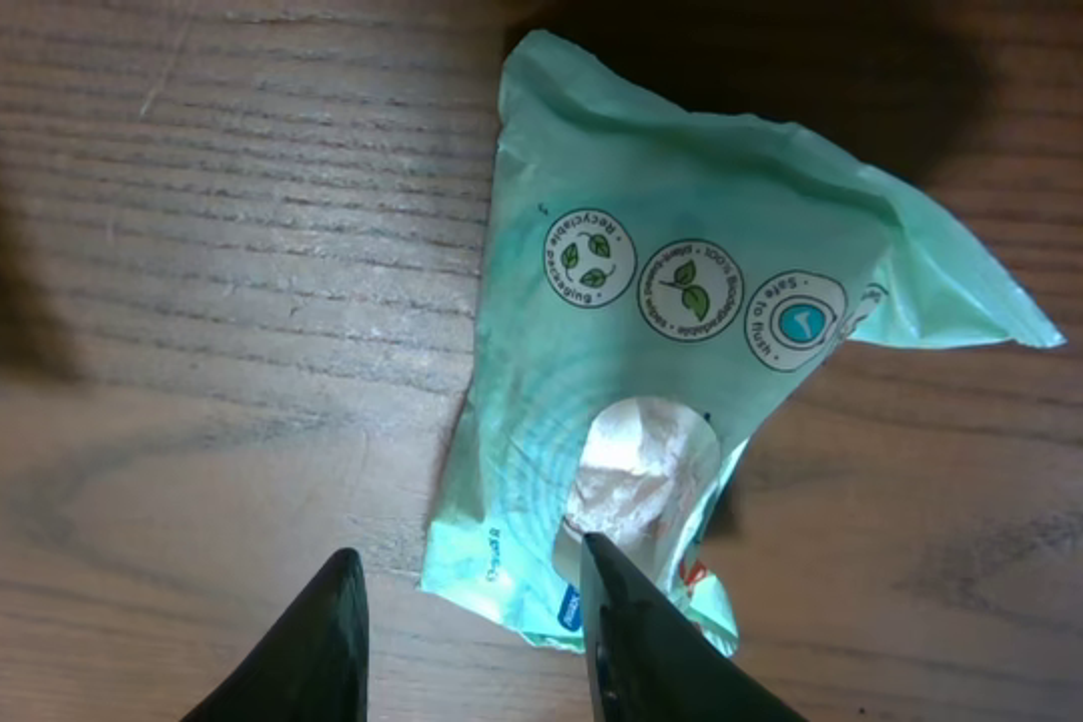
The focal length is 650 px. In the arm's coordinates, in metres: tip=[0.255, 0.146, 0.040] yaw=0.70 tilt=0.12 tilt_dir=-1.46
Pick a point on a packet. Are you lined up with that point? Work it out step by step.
Packet: at (706, 249)
Where the gripper would land: (466, 446)
Gap right in the picture ~ 0.035 m
Gap up in the picture ~ 0.045 m
Picture right, in the arm's axes = (cos(yaw), sin(yaw)) = (cos(0.70), sin(0.70)) = (0.765, 0.644)
Picture up, in the arm's axes = (-sin(yaw), cos(yaw)) = (-0.644, 0.765)
Move = gap right * picture right + gap up * picture up = 0.035 * (0.765, 0.644) + 0.045 * (-0.644, 0.765) = (-0.002, 0.057) m
Goal = tip + move = (0.255, 0.146) + (-0.002, 0.057) = (0.253, 0.203) m
Distance to move = sqrt((-0.002)**2 + 0.057**2) = 0.057 m
Lined up (within 0.02 m)? 0.057 >= 0.02, so no
